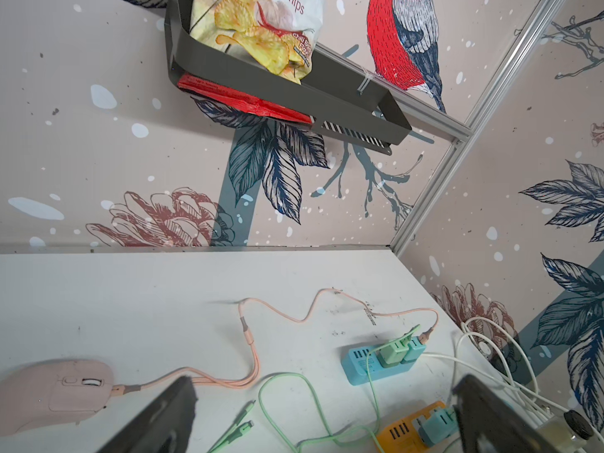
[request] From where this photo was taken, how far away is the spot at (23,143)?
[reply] It's 43.1 centimeters away.
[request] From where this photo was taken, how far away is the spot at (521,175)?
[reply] It's 69.0 centimeters away.
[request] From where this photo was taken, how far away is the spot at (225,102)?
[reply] It's 35.3 centimeters away.
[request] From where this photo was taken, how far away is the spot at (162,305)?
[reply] It's 48.0 centimeters away.
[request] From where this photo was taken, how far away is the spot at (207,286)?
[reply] It's 54.5 centimeters away.
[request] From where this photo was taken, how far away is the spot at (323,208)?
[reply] It's 77.0 centimeters away.
